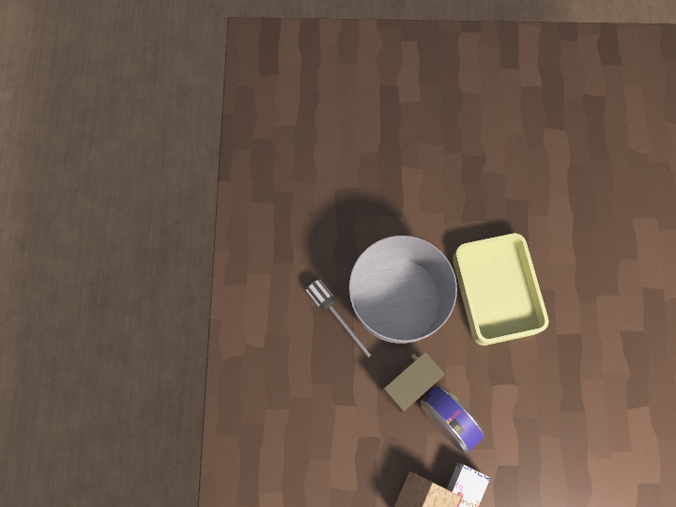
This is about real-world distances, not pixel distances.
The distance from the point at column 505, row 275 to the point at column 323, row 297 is 25.3 centimetres.
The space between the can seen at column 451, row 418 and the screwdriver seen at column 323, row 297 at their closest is 8.9 centimetres.
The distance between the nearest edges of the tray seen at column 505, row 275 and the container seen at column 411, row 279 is 2.5 centimetres.
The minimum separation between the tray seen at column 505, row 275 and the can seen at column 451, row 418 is 8.2 centimetres.
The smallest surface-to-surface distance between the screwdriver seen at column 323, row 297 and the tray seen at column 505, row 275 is 14.0 centimetres.
